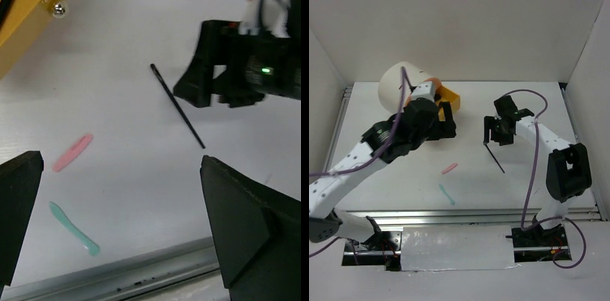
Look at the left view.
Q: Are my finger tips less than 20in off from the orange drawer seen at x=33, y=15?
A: yes
